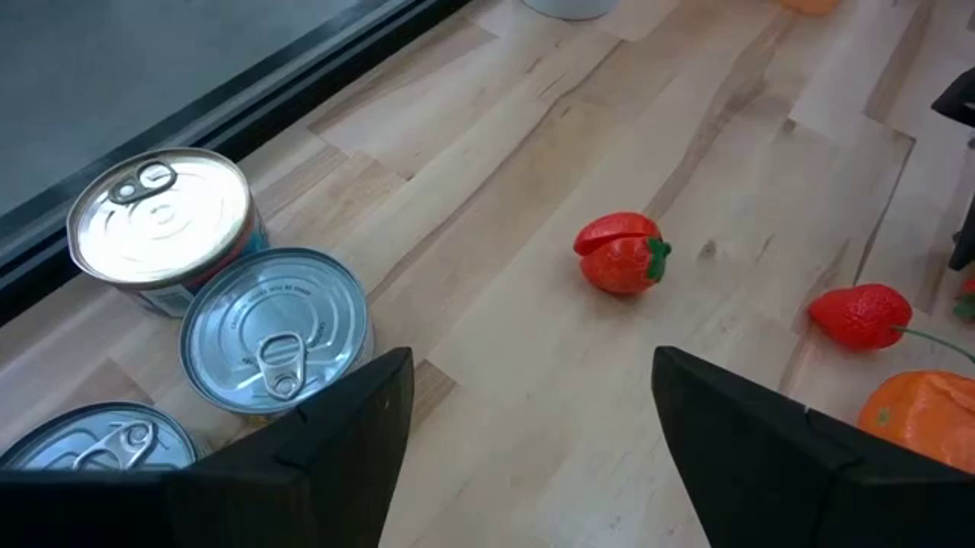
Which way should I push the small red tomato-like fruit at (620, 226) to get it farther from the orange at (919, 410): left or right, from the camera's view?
Left

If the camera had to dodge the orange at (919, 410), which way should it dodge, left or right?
Left

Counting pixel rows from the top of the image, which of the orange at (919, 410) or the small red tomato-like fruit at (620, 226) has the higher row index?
The orange

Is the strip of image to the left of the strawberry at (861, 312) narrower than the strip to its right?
No

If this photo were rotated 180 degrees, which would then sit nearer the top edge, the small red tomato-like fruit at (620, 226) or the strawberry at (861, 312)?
The strawberry

